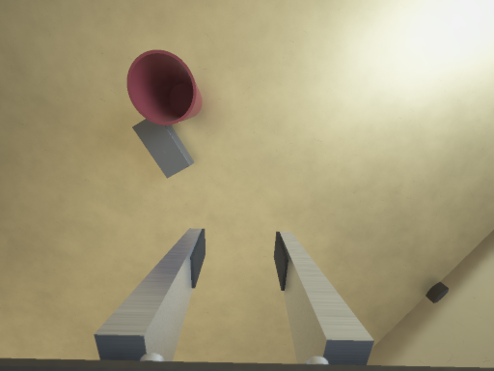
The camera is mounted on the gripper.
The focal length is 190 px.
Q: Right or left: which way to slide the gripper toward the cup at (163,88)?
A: left
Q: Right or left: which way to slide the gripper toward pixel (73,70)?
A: left
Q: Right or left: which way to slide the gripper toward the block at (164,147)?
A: left
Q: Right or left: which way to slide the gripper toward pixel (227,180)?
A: left
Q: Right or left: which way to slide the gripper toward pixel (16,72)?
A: left
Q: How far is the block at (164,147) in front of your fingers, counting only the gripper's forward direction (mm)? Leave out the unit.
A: 179
